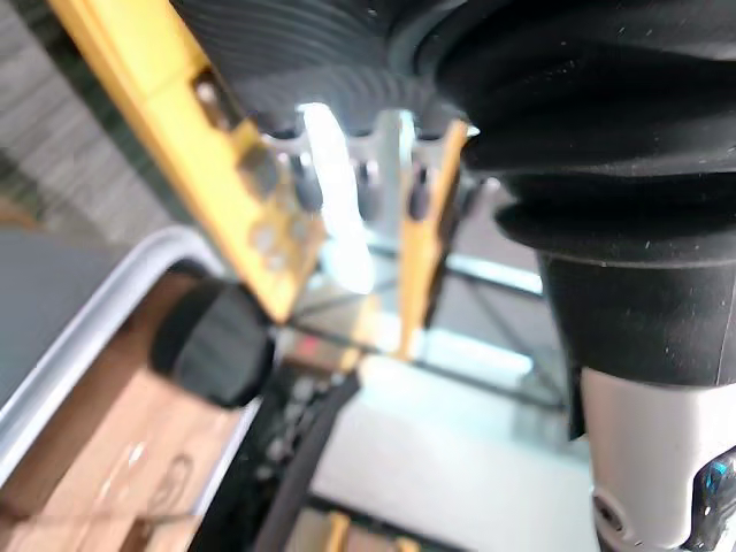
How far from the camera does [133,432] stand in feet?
1.16

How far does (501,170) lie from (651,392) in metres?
0.06

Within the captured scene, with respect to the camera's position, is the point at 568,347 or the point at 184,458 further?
the point at 184,458

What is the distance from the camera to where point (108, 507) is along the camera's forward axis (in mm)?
350

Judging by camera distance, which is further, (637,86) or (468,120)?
(468,120)

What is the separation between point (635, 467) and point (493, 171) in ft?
0.26

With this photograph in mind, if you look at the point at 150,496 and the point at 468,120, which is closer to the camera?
the point at 468,120

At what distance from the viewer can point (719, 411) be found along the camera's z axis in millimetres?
73

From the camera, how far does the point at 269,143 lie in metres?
0.10

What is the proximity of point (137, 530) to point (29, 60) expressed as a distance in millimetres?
743

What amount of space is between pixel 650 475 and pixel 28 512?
414 mm

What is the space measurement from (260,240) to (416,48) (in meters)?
1.00

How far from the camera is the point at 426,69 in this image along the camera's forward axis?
6.9 centimetres

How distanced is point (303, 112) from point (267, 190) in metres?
0.86

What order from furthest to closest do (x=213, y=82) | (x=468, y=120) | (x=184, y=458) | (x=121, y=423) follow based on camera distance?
1. (x=213, y=82)
2. (x=184, y=458)
3. (x=121, y=423)
4. (x=468, y=120)

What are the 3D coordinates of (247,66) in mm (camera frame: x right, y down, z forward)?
(-29, -49, 77)

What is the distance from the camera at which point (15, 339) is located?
0.30 m

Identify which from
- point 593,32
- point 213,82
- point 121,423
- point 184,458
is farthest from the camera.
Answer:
point 213,82

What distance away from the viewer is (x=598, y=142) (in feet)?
0.16

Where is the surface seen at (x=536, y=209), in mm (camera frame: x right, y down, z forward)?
(32, -16, 69)

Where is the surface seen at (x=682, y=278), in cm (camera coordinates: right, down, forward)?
(5.5, -0.2, 6.2)

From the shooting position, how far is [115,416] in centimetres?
32.4

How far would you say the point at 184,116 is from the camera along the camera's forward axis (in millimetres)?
650
